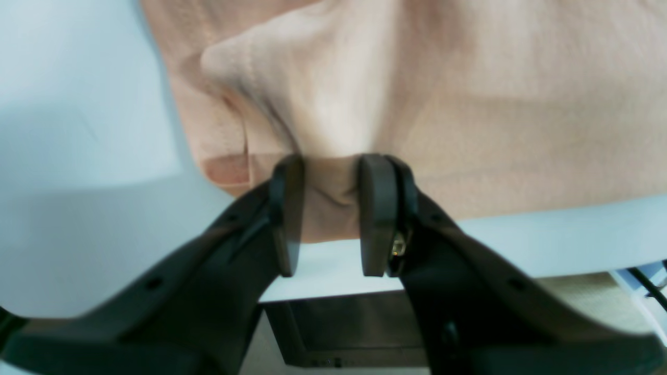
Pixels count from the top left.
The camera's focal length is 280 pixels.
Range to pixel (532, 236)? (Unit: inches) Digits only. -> 4.7
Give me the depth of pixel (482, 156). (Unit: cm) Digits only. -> 11.1
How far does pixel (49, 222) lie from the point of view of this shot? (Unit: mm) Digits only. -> 151
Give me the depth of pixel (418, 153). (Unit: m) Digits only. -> 0.114
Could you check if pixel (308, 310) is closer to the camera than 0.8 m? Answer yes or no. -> Yes.
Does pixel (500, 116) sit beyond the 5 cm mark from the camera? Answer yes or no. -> Yes.
